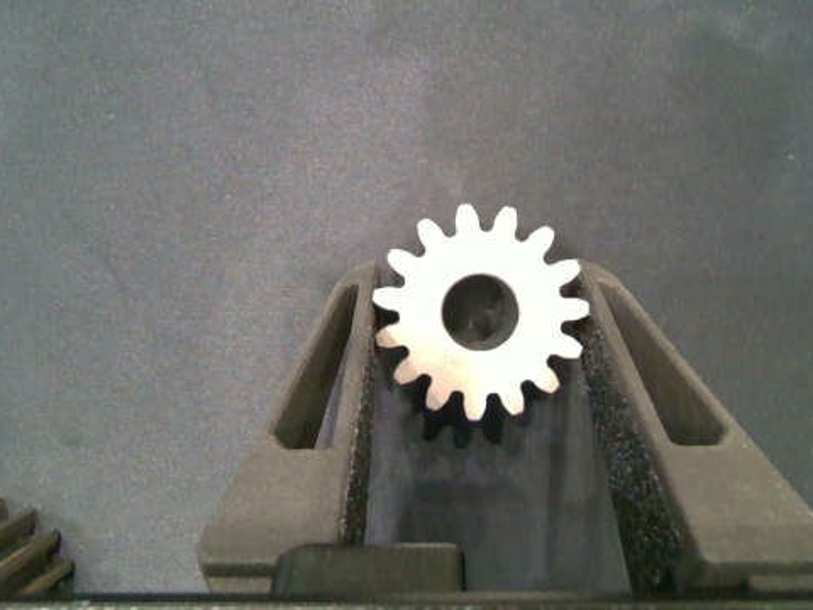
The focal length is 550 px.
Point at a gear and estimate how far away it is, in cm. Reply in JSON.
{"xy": [480, 305], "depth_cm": 12.4}
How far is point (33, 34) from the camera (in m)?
0.13
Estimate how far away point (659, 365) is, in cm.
9.2
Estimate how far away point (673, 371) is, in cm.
8.9
